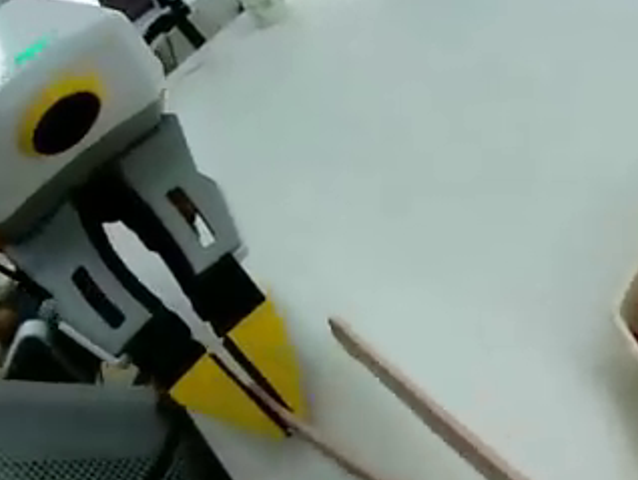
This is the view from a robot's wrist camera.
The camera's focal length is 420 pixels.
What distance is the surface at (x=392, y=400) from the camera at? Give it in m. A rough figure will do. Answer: 0.16m.
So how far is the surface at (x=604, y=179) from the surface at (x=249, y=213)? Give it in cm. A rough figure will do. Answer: 22cm.
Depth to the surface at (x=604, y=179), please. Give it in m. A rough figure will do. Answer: 0.17m.
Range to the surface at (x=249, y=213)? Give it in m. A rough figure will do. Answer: 0.29m.
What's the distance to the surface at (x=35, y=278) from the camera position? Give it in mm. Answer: 131mm.
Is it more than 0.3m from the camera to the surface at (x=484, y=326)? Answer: No.
